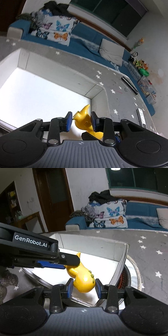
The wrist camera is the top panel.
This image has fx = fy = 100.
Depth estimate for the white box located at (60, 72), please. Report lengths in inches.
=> 10.2 inches
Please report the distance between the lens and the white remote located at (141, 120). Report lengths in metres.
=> 0.391 metres
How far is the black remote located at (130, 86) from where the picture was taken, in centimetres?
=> 60.6 centimetres
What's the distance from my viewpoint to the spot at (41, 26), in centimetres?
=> 108.9 centimetres
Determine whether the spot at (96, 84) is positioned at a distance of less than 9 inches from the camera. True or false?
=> False
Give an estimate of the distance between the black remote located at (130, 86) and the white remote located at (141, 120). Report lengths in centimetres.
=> 26.9 centimetres
